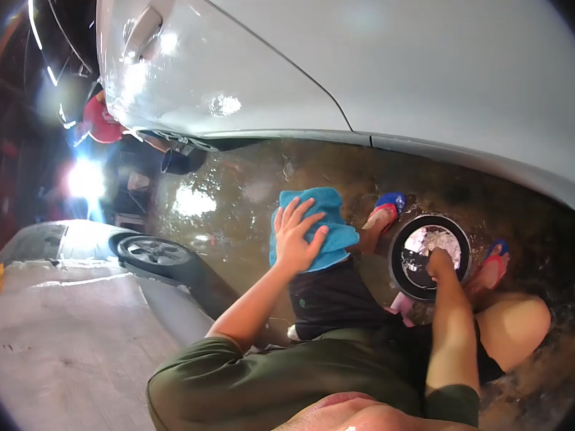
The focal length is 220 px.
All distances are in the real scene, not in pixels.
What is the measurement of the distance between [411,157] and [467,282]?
21.24 inches

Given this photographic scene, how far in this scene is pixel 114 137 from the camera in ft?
4.756

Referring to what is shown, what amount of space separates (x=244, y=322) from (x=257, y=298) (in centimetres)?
5.7

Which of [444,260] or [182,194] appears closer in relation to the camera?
[444,260]

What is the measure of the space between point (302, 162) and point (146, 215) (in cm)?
227.1

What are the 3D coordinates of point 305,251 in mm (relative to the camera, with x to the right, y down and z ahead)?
(37, 75, 458)

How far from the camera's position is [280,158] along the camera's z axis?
1245 mm

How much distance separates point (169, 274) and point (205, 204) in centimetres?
62.0

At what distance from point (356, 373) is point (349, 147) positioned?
3.173 feet

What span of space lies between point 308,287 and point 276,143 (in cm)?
98.5

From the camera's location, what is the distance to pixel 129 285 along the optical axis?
71.0cm

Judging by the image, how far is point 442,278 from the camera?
0.407m

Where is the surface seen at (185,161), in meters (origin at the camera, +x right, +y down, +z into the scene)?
(-0.991, -0.528, 1.959)

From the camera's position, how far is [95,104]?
1.067m

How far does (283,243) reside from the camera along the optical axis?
1.546 ft

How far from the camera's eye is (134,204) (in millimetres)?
2377

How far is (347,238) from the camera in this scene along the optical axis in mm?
470

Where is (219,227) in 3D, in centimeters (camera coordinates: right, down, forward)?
(-47.9, 8.1, 150.8)

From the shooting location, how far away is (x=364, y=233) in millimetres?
789
